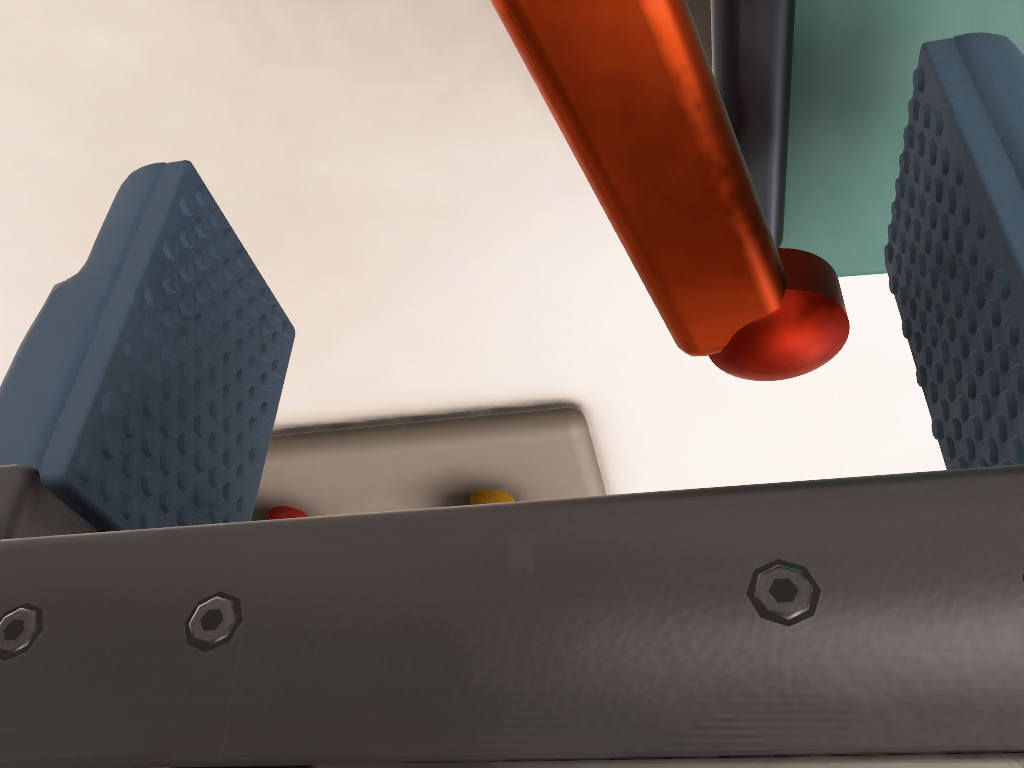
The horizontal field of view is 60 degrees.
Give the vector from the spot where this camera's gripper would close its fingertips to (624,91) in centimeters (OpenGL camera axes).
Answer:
(0.6, 0.6, 3.4)

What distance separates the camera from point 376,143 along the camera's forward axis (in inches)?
8.42

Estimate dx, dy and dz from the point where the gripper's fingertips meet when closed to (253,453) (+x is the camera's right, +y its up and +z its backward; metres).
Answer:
(-0.044, -0.035, -0.003)

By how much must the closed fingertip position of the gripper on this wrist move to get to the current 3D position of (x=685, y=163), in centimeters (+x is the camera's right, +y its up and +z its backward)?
(1.4, 0.0, 2.7)

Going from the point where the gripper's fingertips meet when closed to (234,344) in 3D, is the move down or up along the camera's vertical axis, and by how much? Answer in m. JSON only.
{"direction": "down", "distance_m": 0.019}

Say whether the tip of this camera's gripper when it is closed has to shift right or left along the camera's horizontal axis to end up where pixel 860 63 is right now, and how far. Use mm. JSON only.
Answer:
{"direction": "right", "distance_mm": 47}

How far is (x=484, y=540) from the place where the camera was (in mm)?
69

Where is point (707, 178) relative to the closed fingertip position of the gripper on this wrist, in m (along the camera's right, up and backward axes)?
(0.017, -0.001, 0.025)

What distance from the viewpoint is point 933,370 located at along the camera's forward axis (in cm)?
11.1

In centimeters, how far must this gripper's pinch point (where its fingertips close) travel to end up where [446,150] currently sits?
9.4

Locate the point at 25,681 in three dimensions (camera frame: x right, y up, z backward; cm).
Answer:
(-3.8, -2.3, -7.0)

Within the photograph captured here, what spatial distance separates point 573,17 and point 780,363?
60 millimetres

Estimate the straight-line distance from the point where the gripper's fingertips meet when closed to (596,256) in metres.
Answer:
0.113

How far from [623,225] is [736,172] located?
15mm

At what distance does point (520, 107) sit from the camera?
0.204 m

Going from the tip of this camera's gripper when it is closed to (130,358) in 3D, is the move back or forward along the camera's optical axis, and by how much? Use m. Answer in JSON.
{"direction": "back", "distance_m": 0.024}

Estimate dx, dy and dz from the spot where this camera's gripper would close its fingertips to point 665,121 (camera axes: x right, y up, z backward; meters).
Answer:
(0.011, 0.004, 0.031)

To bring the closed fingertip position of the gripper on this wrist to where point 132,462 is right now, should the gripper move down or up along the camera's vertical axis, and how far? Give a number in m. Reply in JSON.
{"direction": "down", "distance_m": 0.034}

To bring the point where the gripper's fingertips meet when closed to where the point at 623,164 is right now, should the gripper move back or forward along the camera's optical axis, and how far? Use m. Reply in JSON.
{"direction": "back", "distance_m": 0.027}
